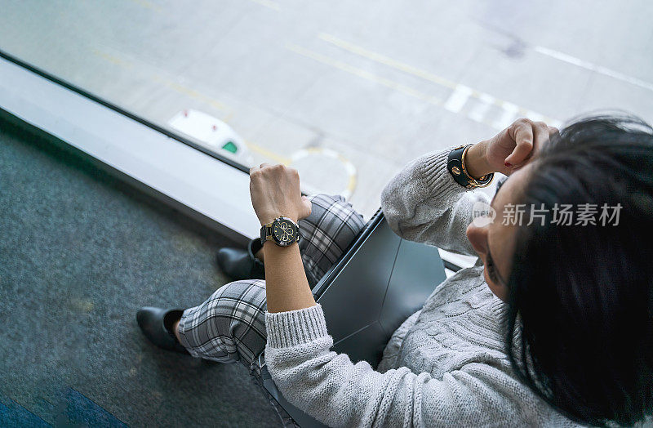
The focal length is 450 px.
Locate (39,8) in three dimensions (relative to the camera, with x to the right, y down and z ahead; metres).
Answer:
(-1.25, -0.90, 1.95)

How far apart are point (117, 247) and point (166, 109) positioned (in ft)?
2.37

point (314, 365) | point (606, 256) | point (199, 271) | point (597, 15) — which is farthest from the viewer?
point (597, 15)

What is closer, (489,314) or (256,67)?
(489,314)

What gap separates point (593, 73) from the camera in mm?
1509

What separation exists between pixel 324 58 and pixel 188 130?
0.65m

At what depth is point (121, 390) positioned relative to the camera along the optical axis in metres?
1.09

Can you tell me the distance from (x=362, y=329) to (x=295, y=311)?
0.21m

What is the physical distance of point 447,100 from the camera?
1.57 meters

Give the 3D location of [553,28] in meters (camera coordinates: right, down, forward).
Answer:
(0.81, -0.66, 1.59)

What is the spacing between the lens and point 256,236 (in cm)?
126

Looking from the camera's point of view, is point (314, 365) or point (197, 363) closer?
point (314, 365)

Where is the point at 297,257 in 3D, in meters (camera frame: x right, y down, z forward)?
(-0.04, 0.07, 0.67)

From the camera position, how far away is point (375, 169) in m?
1.55

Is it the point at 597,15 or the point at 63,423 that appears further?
the point at 597,15

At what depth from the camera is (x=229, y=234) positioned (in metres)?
1.32

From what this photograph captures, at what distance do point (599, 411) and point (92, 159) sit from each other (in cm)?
147

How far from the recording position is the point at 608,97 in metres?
1.41

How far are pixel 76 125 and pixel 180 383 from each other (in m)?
0.93

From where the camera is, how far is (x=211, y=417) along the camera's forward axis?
108 centimetres

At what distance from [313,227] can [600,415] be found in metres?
0.56

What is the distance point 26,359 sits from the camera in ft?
3.67

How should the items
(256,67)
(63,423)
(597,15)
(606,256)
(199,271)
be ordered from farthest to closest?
(256,67)
(597,15)
(199,271)
(63,423)
(606,256)
